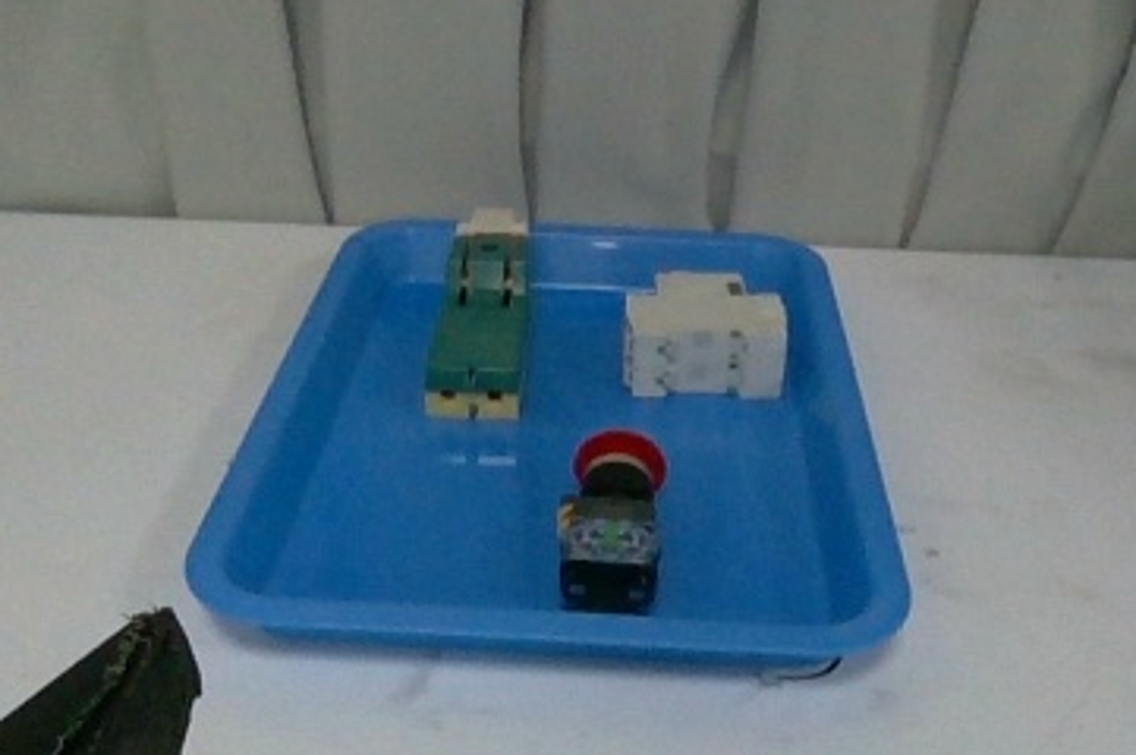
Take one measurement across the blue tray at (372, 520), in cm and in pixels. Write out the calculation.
True span ~ 26.0 cm
Edges: (254, 425), (873, 457)
Span in pixels = sqrt((873 - 254)**2 + (457 - 425)**2) = 620 px
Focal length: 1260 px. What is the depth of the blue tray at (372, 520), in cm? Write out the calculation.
Distance = focal length * true span / span in pixels = 1260 * 26.0 / 620 = 52.8 cm
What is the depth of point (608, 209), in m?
0.729
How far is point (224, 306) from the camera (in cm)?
68.5
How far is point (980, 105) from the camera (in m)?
0.695
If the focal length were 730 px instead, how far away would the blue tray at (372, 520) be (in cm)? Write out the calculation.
Distance = focal length * true span / span in pixels = 730 * 26.0 / 620 = 30.6 cm
